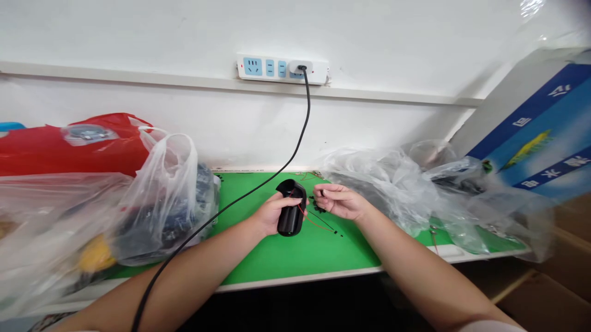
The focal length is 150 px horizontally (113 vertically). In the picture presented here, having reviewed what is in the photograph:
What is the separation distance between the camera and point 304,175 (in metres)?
0.529

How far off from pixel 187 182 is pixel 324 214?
12.24 inches

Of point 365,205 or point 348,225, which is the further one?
point 348,225

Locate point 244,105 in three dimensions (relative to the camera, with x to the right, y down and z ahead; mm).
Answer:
(-139, -205, 370)

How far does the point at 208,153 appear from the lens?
1.554ft

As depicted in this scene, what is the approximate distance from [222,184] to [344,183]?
1.287 feet

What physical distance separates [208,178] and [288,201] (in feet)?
0.780

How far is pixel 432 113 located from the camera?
0.447m

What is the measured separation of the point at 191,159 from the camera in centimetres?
22.9

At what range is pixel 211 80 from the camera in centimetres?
31.2

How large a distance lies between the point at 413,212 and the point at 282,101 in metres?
0.455

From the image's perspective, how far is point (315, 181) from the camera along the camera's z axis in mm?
500

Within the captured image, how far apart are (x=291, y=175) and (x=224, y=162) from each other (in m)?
0.243

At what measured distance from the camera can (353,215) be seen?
30.7 cm

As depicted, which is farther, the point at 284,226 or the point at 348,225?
the point at 348,225

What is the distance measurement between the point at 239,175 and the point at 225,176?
4.5 centimetres

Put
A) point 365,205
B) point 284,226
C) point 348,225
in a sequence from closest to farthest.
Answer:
point 284,226, point 365,205, point 348,225

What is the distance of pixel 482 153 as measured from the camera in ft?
1.355

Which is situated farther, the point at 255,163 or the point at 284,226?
the point at 255,163

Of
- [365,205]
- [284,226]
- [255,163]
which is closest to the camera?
[284,226]

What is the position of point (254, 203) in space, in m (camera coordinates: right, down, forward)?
(-0.123, 0.135, 0.401)

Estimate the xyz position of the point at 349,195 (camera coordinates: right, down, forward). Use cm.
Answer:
(10.3, 8.1, 29.8)

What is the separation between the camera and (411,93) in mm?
390
